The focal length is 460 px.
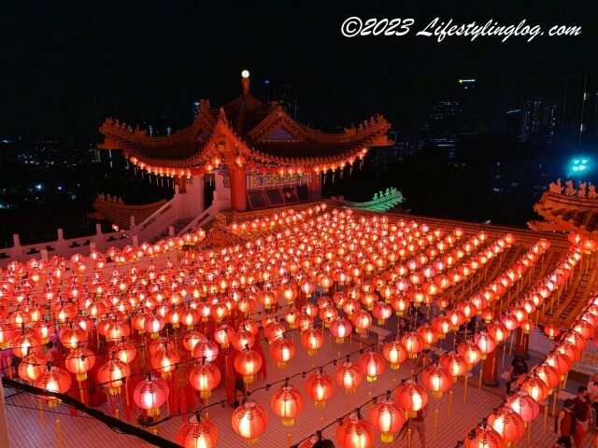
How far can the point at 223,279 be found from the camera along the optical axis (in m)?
9.66

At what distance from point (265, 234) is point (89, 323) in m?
5.71

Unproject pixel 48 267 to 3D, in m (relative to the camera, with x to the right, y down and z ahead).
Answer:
(-6.05, 1.05, 11.00)

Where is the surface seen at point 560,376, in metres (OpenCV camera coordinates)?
(3.39, 1.99, 5.93)

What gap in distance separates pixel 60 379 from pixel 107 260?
734 cm

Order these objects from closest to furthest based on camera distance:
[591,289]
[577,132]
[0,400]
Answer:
[0,400] < [591,289] < [577,132]

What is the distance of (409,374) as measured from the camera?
384 inches

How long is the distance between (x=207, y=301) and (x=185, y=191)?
7.95 m

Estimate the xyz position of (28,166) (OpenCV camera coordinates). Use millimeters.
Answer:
(-22101, -4695, 37281)

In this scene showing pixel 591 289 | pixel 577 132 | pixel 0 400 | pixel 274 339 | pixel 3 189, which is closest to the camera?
pixel 0 400

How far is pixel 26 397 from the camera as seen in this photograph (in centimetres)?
895

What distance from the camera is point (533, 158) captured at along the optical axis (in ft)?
125

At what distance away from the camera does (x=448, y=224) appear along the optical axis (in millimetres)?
11672

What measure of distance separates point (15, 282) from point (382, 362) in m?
7.89

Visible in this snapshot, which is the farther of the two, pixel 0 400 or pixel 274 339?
pixel 274 339

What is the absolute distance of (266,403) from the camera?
860 centimetres

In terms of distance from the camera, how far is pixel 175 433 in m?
7.68

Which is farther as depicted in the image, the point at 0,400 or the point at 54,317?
the point at 54,317

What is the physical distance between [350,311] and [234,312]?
2.80 m

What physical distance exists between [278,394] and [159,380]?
1.44 m

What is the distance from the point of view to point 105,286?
966 cm

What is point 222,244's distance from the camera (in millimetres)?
12789

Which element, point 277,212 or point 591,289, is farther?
point 277,212
